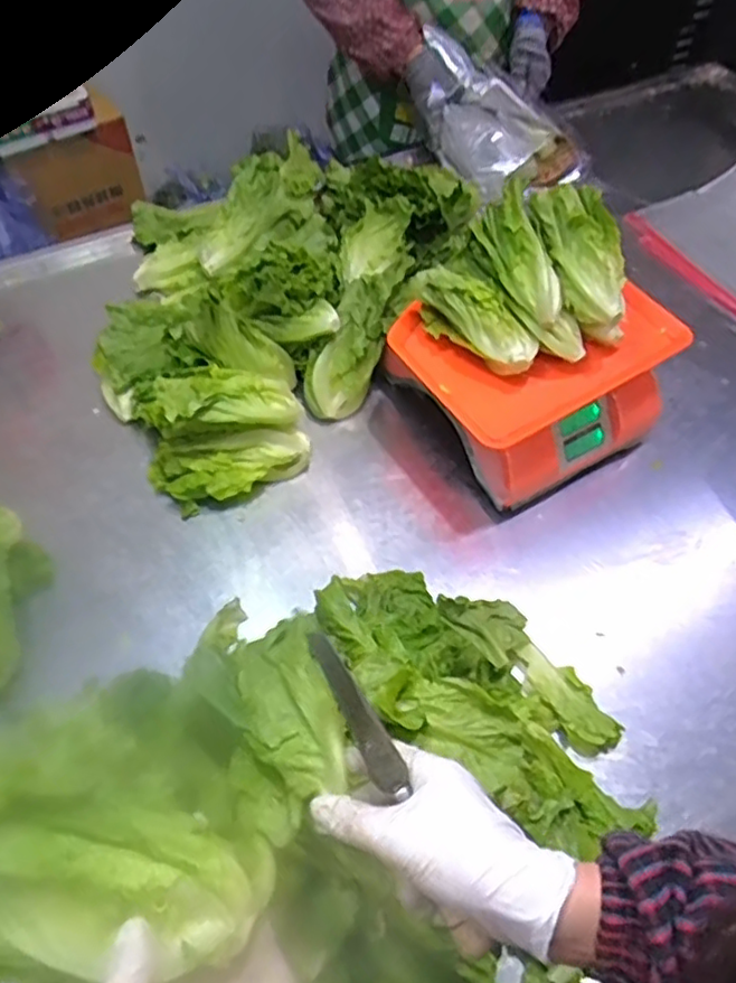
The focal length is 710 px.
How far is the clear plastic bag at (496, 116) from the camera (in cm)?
113.6
